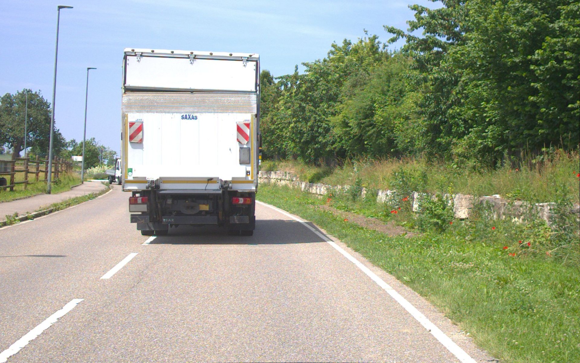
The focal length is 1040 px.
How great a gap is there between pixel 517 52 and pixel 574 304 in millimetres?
12702

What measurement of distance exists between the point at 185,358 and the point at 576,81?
15.2 metres

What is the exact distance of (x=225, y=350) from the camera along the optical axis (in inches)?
337

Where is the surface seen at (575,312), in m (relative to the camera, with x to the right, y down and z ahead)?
(2.99, 1.38, 10.74)

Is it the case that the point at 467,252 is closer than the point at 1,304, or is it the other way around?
the point at 1,304

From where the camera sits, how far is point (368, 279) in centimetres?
1371

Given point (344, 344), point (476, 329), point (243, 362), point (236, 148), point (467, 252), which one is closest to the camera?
point (243, 362)

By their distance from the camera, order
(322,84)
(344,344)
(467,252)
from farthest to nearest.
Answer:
(322,84) → (467,252) → (344,344)

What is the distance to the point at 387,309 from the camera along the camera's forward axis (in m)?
10.9

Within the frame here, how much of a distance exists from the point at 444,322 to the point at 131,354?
11.0ft

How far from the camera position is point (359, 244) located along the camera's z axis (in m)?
19.3

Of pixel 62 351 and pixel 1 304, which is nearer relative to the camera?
pixel 62 351

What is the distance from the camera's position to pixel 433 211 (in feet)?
83.3

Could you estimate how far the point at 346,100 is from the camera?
172 feet

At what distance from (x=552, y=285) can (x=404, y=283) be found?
185 cm

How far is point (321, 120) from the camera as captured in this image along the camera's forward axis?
168 ft

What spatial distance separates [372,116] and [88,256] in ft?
88.7

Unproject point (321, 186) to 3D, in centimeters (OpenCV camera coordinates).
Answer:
(170, 43, 5283)

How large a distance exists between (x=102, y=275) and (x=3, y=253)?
3602 mm

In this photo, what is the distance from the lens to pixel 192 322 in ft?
32.6

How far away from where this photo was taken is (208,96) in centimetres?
1887

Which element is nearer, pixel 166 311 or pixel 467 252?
pixel 166 311

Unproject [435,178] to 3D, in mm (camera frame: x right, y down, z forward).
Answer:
(4217, 27, 29571)
